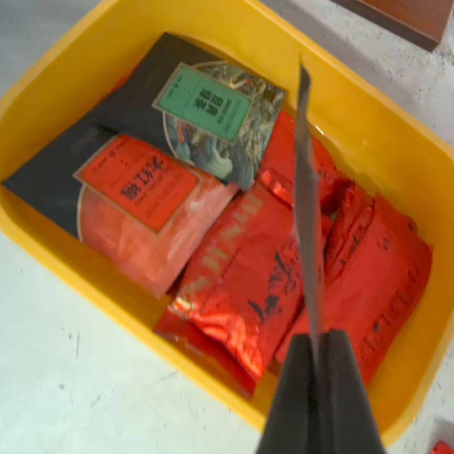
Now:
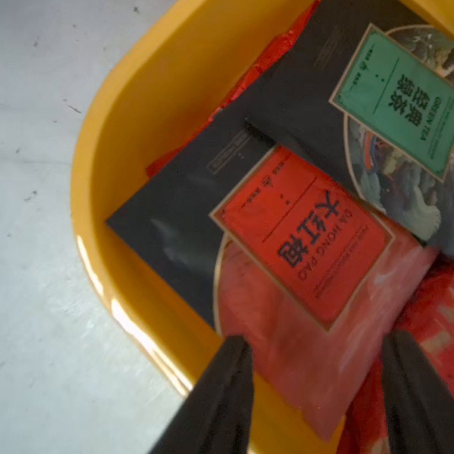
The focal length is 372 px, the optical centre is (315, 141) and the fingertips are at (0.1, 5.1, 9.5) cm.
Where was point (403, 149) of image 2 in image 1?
[204, 129]
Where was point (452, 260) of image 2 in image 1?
[244, 190]
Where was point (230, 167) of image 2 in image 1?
[86, 148]
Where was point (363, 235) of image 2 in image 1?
[180, 179]
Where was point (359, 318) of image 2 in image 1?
[181, 227]
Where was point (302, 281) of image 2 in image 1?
[138, 207]
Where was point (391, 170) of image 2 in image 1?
[197, 140]
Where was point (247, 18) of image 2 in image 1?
[95, 65]
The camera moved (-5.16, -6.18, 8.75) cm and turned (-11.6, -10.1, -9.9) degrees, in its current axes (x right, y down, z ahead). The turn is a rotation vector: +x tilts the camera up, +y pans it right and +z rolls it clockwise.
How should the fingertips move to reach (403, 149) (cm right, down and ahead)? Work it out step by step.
Same point in image 1: (204, 129)
Lens distortion: small
Without the rotation = (204, 129) rotated by (11.6, 10.1, 9.9) degrees = (280, 41)
Shift in x = 280 - 403 = -123 px
Pixels from centre = 280 - 315 = -35 px
Depth = (focal length * move right - pixels from centre * move ahead) / shift = (372 * (-5.16) - (-35) * 8.75) / (-123) = (-1919.52 - (-306.25)) / (-123) = -1613.27 / (-123) = 13.1 cm
Right of the camera = (x - centre x) * depth / focal length = (403 - 315) * 13.1 / 372 = 3.1 cm
Down from the camera = (y - centre y) * depth / focal length = (149 - 141) * 13.1 / 372 = 0.3 cm
Offset = (right, down, depth) - fingertips = (3.1, 0.3, 13.1) - (0.1, 5.1, 9.5) = (3.0, -4.8, 3.6) cm
Is that point where the fingertips would close? no
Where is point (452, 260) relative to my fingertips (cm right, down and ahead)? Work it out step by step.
Same point in image 1: (244, 190)
Lens distortion: small
Without the rotation = (244, 190) rotated by (11.6, 10.1, 9.9) degrees = (310, 107)
Shift in y = 107 - 260 = -153 px
Pixels from centre = 107 - 141 = -34 px
Depth = (focal length * move down - pixels from centre * move ahead) / shift = (372 * (-6.18) - (-34) * 8.75) / (-153) = (-2298.96 - (-297.5)) / (-153) = -2001.46 / (-153) = 13.1 cm
Right of the camera: about 4.8 cm
Down from the camera: about 3.9 cm
Offset = (right, down, depth) - fingertips = (4.8, 3.9, 13.1) - (0.1, 5.1, 9.5) = (4.7, -1.2, 3.6) cm
Is that point where the fingertips would close? no
